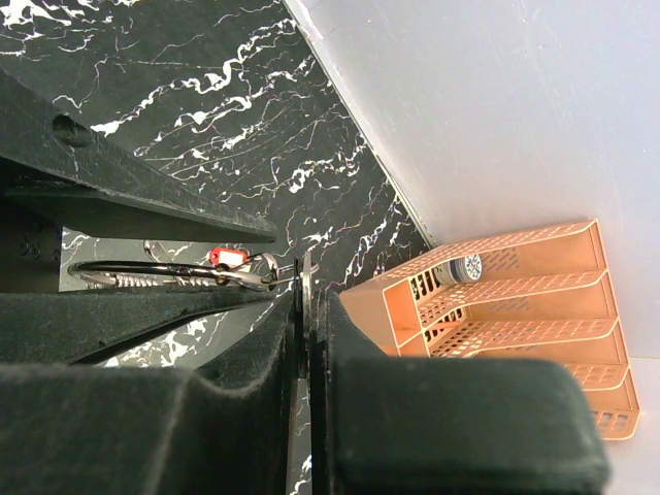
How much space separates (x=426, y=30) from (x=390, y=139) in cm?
18.7

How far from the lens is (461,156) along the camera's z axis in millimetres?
671

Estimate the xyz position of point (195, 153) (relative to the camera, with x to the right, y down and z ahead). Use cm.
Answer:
(-16.3, -11.8, 48.7)

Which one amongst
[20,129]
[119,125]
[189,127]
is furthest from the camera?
[189,127]

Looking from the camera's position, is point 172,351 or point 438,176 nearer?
point 172,351

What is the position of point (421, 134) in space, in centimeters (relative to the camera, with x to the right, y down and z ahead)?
(15.2, -19.6, 68.0)

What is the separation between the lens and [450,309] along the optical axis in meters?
0.65

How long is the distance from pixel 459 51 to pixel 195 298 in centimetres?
58.0

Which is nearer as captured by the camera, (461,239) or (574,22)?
(574,22)

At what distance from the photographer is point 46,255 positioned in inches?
5.38

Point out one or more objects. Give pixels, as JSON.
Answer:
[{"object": "keys", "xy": [228, 257]}]

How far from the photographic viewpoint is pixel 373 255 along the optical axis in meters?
0.67

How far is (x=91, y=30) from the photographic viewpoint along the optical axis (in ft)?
1.39

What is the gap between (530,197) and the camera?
0.66 m

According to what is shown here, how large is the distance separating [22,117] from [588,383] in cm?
75.1

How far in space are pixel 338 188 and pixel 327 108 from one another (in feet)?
0.43

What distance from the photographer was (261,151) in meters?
0.55

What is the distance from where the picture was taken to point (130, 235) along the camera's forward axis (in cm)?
14.6
